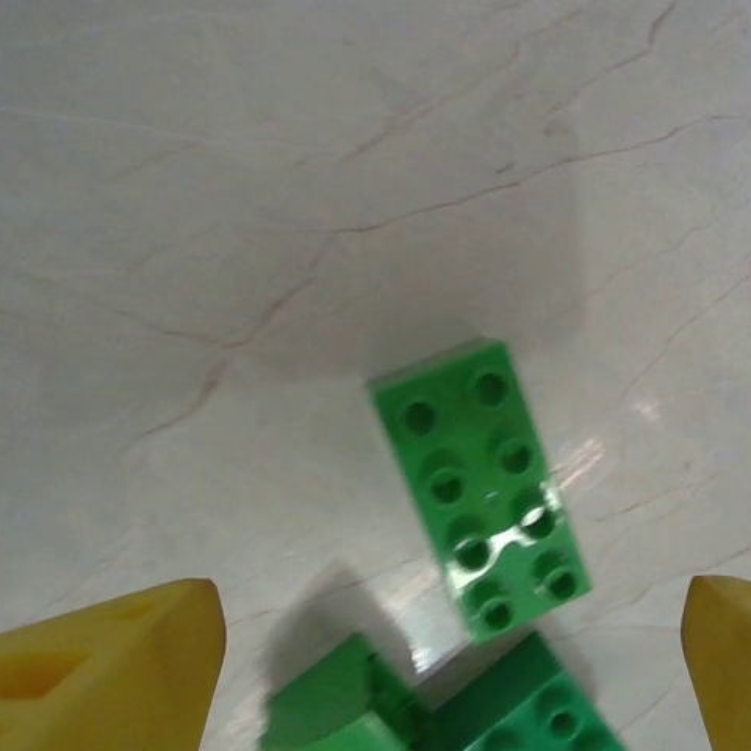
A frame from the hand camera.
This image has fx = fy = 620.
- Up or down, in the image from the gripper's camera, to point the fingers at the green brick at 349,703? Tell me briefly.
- Looks like down.
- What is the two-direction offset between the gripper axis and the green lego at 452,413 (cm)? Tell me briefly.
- 0.1 centimeters right and 0.8 centimeters up, roughly.
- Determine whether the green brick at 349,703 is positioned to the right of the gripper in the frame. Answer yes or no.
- No.
